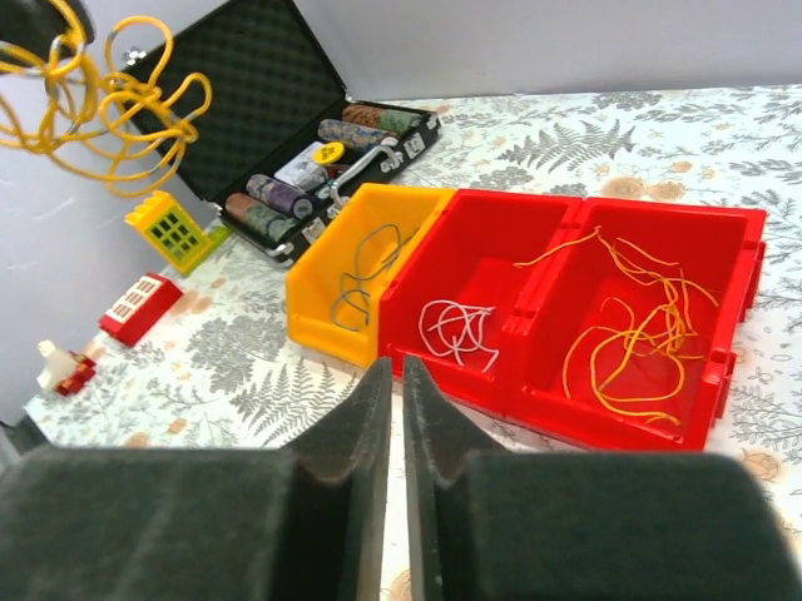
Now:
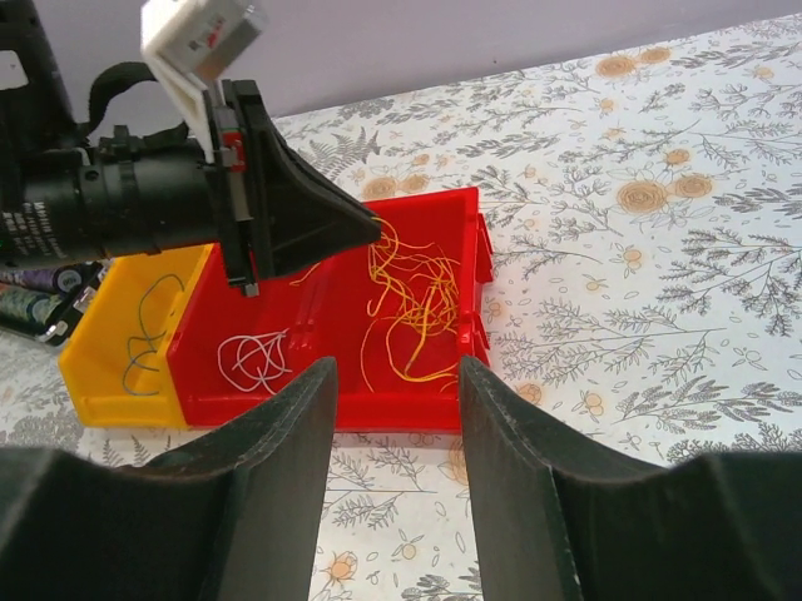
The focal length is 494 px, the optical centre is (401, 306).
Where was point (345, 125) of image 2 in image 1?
[597, 114]
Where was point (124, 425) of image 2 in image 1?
[320, 349]
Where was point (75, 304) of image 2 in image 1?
[304, 231]
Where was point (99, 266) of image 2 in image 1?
[331, 201]
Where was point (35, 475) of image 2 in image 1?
on the gripper
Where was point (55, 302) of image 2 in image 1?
[289, 225]
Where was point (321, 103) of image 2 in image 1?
[576, 87]
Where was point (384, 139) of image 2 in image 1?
[640, 137]
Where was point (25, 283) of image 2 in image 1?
[268, 202]
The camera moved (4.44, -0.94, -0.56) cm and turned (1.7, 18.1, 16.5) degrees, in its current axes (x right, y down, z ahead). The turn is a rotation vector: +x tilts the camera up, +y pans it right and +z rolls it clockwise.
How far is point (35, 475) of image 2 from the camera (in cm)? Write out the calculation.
In image 1: it moves with the camera, so can't triangulate
Depth ≈ 3.3 cm
